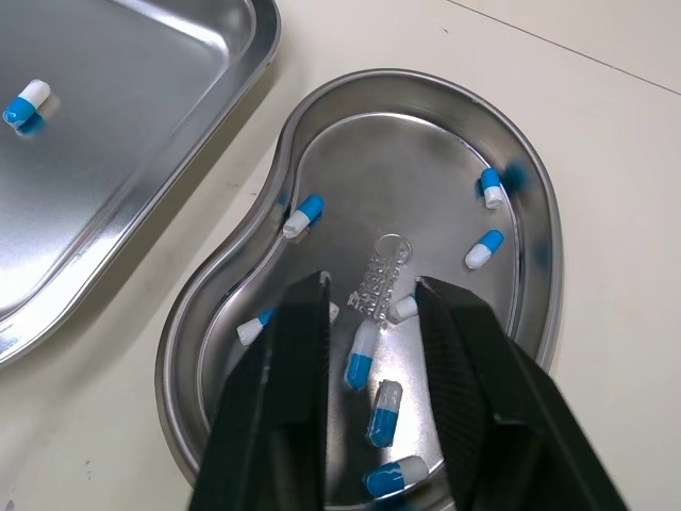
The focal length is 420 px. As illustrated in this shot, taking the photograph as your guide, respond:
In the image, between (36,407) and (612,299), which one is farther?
(612,299)

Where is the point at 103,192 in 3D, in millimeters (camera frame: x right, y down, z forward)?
(-97, -27, 168)

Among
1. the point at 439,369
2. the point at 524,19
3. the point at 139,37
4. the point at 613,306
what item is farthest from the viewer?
the point at 524,19

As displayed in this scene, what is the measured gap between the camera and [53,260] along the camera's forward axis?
0.500 ft

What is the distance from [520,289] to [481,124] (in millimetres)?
77

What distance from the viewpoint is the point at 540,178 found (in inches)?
6.65

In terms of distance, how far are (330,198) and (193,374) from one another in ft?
0.277

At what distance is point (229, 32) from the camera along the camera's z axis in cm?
20.5

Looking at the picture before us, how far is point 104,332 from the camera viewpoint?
141 millimetres

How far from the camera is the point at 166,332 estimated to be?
12.5 cm

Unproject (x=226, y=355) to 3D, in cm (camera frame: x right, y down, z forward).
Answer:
(-3.8, 3.2, 13.8)

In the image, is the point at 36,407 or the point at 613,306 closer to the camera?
the point at 36,407

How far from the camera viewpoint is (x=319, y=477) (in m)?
0.068

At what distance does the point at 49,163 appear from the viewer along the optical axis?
17.1 cm

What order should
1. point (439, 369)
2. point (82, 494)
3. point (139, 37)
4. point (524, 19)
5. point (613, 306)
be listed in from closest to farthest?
point (439, 369) < point (82, 494) < point (613, 306) < point (139, 37) < point (524, 19)

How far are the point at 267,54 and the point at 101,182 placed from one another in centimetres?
8.7

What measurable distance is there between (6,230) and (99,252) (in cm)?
5.8

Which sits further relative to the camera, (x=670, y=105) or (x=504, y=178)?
(x=670, y=105)

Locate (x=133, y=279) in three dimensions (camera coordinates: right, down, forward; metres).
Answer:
(-0.075, 0.008, 0.149)

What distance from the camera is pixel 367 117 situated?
184mm

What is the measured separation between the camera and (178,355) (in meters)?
0.123

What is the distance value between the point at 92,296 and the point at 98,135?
0.254ft

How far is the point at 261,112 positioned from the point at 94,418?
0.453 feet
